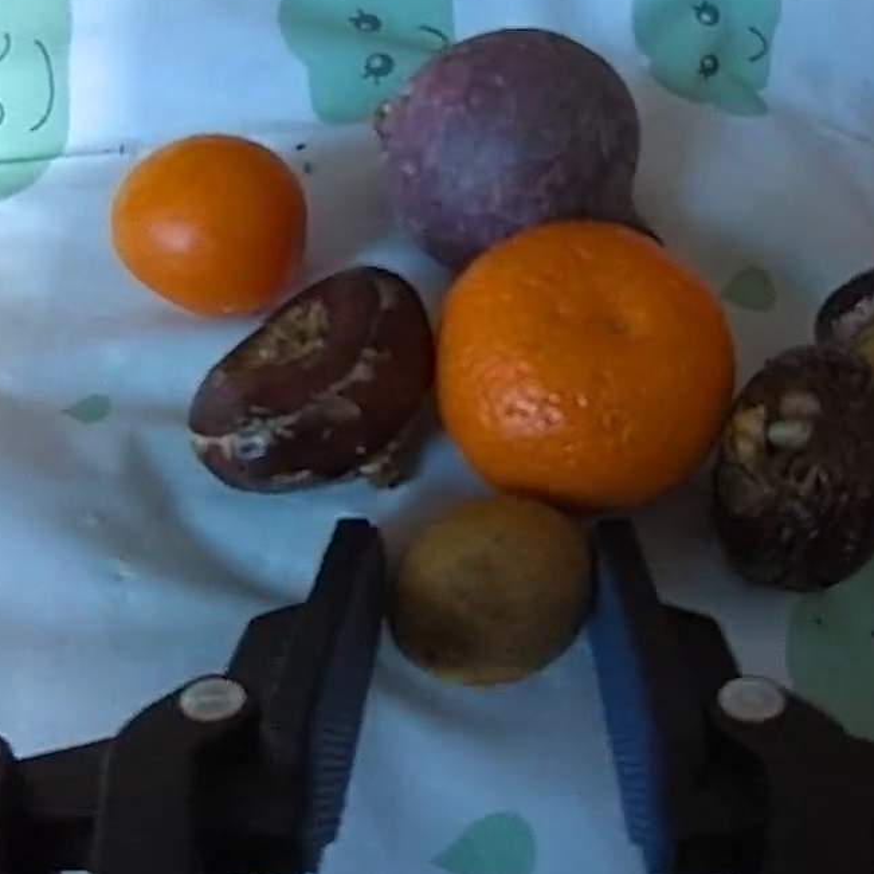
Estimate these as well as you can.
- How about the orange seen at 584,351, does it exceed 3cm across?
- Yes.
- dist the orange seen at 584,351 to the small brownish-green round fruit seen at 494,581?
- 3.4cm.
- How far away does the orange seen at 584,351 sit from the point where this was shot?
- 11.3cm.
